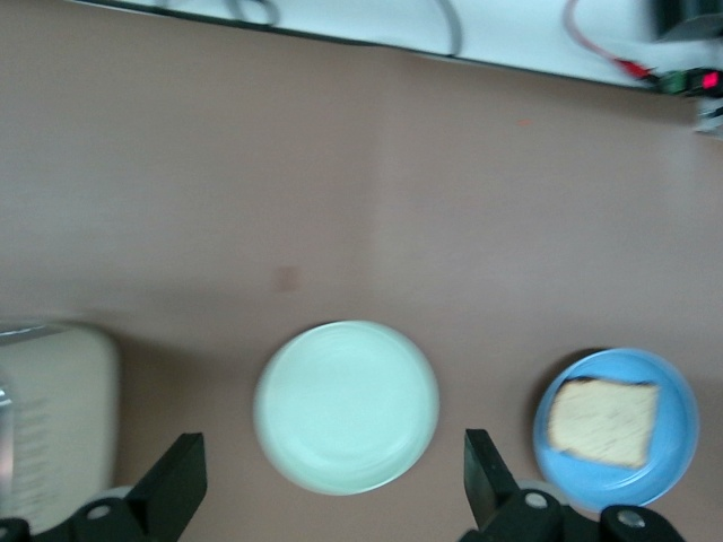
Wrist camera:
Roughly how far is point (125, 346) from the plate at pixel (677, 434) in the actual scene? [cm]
Approximately 67.5 centimeters.

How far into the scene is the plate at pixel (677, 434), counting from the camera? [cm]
About 53.6 centimeters.

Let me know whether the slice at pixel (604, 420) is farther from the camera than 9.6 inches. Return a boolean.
True

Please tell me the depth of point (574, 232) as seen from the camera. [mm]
The camera is 541 millimeters from point (574, 232).

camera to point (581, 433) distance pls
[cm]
That's 52.4 centimeters.

